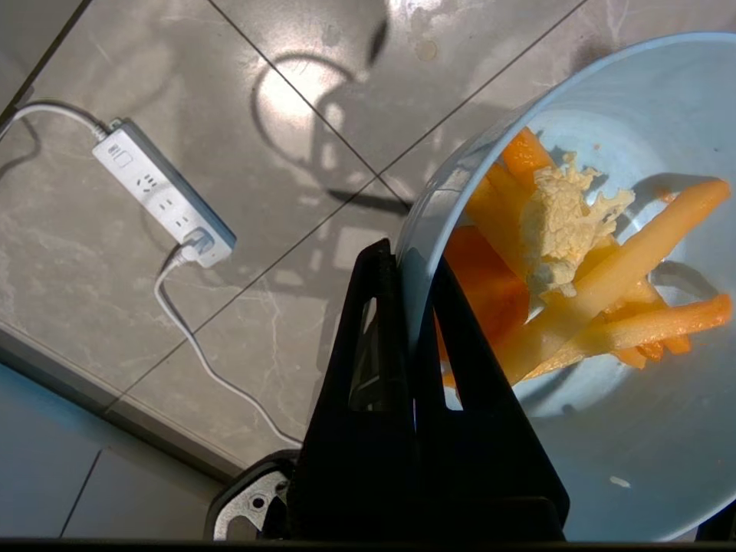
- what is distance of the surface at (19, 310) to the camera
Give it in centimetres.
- Approximately 77.1 centimetres.
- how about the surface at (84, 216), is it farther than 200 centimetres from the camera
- No.
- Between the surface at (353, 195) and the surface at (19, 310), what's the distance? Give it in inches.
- Approximately 22.2 inches.
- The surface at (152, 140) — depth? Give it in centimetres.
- Approximately 62.9 centimetres.
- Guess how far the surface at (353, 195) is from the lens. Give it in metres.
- Approximately 0.686 metres.
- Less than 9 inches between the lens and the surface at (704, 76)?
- Yes.
